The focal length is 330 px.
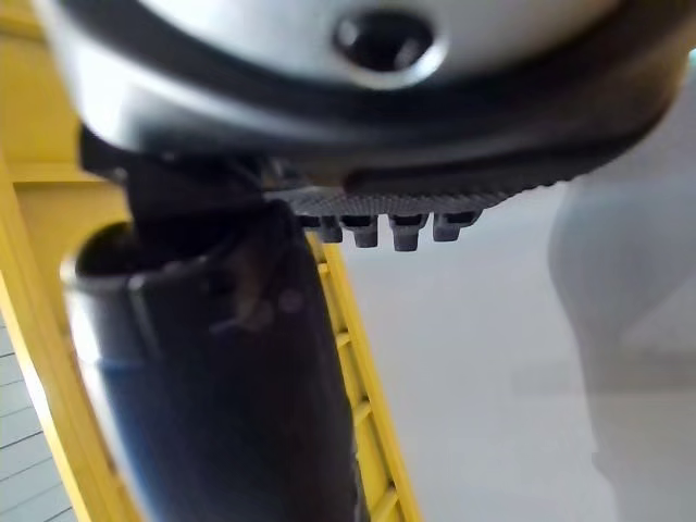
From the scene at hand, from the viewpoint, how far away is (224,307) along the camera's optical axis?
0.163 feet

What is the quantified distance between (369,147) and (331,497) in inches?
2.96

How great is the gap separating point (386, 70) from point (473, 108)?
0.015 m

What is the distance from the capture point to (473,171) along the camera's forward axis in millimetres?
63

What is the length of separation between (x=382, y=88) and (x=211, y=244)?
0.036m

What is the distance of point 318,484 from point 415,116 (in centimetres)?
7.2

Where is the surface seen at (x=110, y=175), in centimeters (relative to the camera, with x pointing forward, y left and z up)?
(4.5, 3.4, 1.3)

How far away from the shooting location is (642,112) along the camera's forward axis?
4.4 cm

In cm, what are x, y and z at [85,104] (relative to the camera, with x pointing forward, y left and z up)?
(4.3, 3.6, 2.2)

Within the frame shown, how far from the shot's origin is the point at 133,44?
40 millimetres

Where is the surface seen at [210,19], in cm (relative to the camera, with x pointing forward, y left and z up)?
(4.8, 2.2, 3.7)

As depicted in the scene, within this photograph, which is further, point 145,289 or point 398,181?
point 398,181

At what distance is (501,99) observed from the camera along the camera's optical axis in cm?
5.1

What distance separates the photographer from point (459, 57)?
1.89 inches

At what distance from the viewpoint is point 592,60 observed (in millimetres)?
43

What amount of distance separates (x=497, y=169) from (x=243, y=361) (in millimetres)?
56

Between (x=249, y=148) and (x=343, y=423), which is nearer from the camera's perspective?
(x=249, y=148)

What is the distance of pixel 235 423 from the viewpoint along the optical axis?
50mm

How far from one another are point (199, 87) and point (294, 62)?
0.59 inches

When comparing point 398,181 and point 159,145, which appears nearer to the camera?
point 159,145

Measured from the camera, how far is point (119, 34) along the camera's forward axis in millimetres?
42
